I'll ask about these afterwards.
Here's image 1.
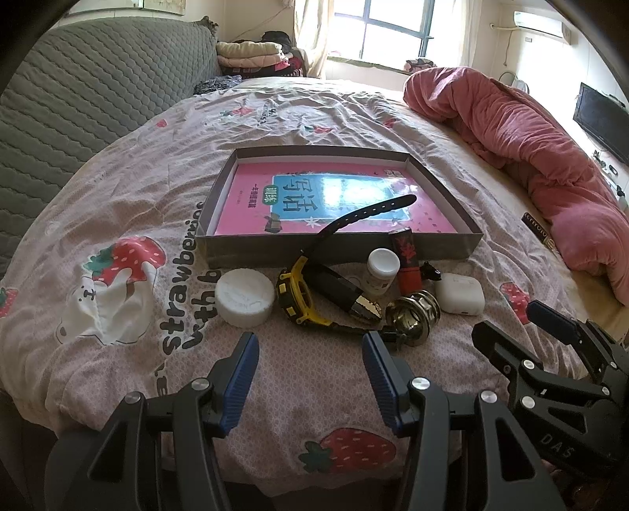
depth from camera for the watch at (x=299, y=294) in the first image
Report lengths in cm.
About 18.2 centimeters.
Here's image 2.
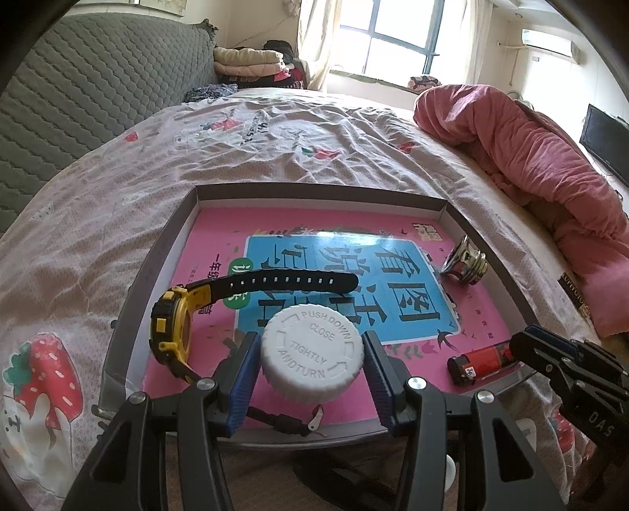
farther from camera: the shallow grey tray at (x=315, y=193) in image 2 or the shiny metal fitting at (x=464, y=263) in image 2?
The shallow grey tray.
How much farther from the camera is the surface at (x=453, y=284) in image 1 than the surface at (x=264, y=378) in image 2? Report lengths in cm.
8.4 centimeters.
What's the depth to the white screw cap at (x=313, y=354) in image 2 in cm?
About 10.2 centimeters.
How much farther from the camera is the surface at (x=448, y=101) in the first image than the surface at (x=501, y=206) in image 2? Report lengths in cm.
19.4 centimeters.
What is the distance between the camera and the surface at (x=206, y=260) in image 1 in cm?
About 21.1 centimeters.
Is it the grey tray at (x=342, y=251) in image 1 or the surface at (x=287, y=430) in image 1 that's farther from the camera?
The grey tray at (x=342, y=251) in image 1.
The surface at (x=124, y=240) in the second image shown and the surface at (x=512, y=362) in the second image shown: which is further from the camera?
The surface at (x=124, y=240) in the second image shown.
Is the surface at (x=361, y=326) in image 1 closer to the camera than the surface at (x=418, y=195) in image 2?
Yep.
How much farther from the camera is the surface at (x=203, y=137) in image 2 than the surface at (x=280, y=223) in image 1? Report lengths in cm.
14.5 centimeters.
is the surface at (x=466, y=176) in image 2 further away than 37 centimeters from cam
Yep.
